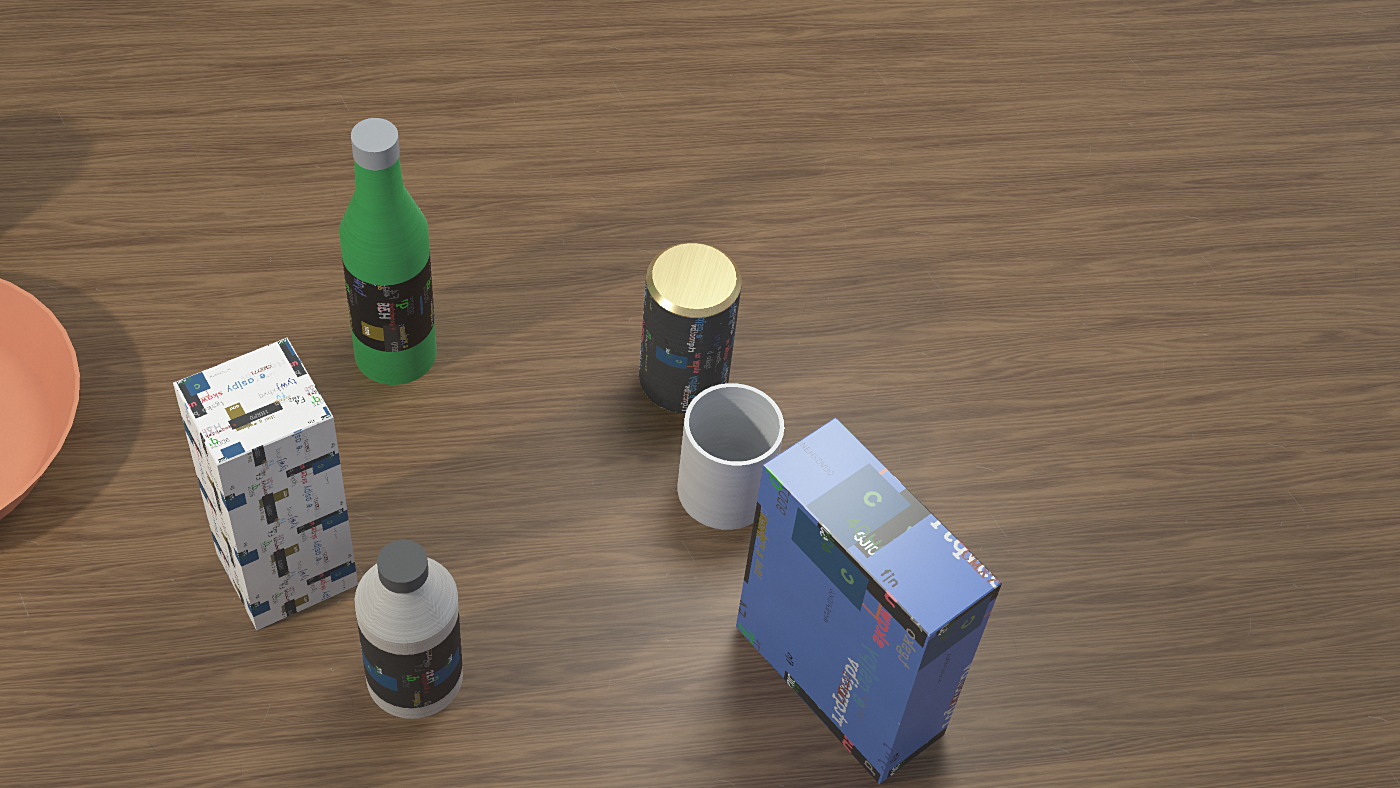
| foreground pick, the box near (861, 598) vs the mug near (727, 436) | The box. |
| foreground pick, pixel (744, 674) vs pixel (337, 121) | Pixel (744, 674). |
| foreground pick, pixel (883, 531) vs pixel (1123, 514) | Pixel (883, 531). |
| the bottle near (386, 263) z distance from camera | 1.3 m. |
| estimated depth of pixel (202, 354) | 1.4 m. |
